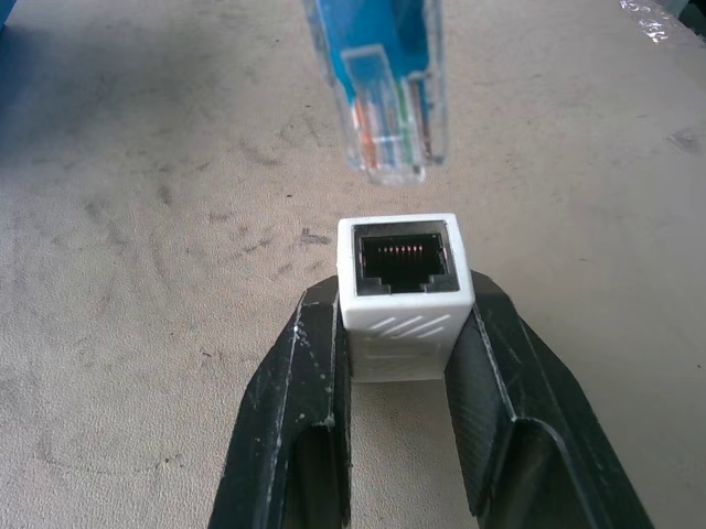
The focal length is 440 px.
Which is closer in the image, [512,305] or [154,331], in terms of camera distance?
[512,305]

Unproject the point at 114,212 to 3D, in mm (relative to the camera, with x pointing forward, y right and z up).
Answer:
(119, -66, 15)

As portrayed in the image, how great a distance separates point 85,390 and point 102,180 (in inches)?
2.50

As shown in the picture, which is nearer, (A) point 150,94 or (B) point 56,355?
(B) point 56,355

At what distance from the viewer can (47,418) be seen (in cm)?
8.8

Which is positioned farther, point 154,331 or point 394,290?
point 154,331

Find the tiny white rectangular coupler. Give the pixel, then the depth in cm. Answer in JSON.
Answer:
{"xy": [403, 292], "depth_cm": 7.0}

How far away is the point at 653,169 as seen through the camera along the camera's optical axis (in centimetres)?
13.7

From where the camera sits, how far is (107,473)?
8.4cm

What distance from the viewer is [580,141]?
144 millimetres

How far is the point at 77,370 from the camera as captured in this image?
94 millimetres

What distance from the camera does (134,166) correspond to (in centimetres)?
12.9

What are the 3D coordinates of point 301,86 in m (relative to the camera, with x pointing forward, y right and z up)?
(0.154, -0.019, 0.064)

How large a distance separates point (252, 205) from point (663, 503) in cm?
11.6

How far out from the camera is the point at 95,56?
0.519 ft

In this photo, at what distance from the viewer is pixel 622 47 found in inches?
7.03

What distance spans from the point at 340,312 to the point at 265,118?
0.290 ft
